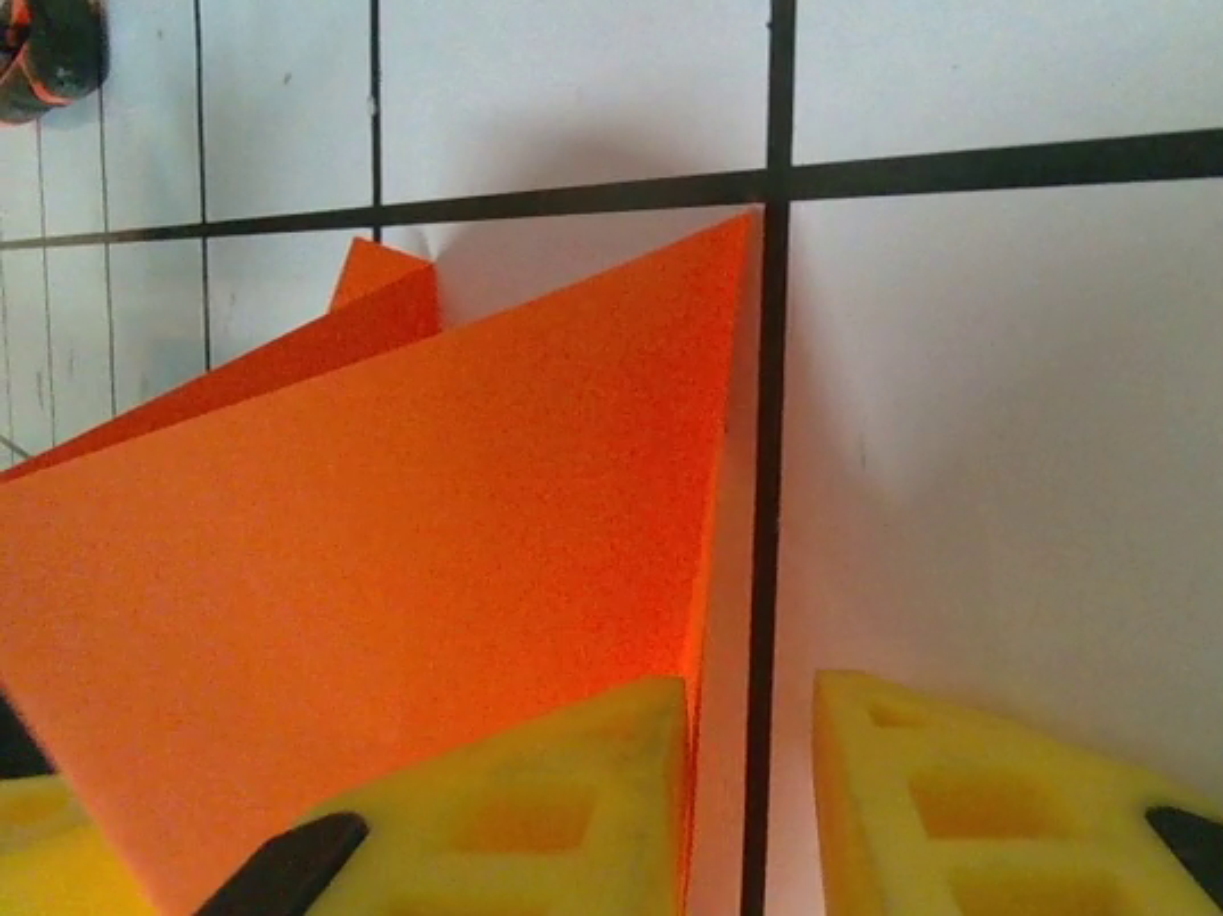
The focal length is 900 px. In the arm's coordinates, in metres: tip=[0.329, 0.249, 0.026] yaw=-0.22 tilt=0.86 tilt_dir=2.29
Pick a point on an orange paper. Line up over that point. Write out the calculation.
Orange paper: at (297, 593)
Going straight down, the gripper lands at: (830, 686)
Error right in the image ≈ -0.048 m
Error up in the image ≈ 0.011 m
Image right, in the arm's axes = (cos(yaw), sin(yaw)) = (cos(-0.22), sin(-0.22)) = (0.976, -0.218)
Image up, in the arm's axes = (-sin(yaw), cos(yaw)) = (0.218, 0.976)
Move = error right × image right + error up × image up = -0.048 × (0.976, -0.218) + 0.011 × (0.218, 0.976) = (-0.044, 0.021) m
New position = tip + move = (0.329, 0.249) + (-0.044, 0.021) = (0.285, 0.270) m
Distance to move = √((-0.044)² + 0.021²) = 0.049 m
Already lined up (within 0.02 m)? 0.049 ≥ 0.02, so no
